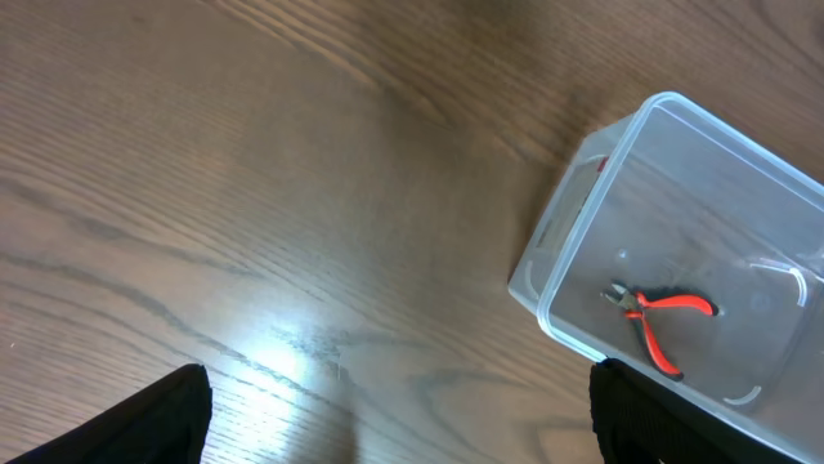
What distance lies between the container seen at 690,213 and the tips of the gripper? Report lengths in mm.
around 395 mm
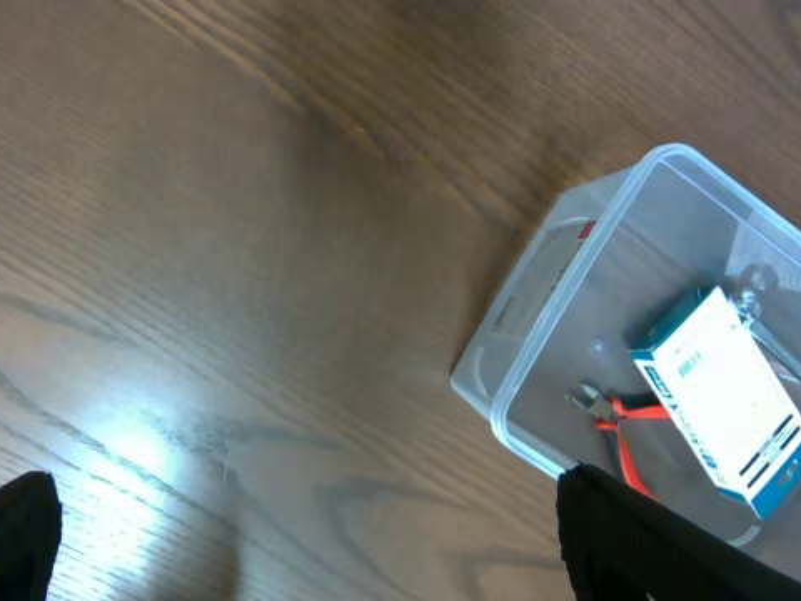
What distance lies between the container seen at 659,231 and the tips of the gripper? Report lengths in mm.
around 383 mm
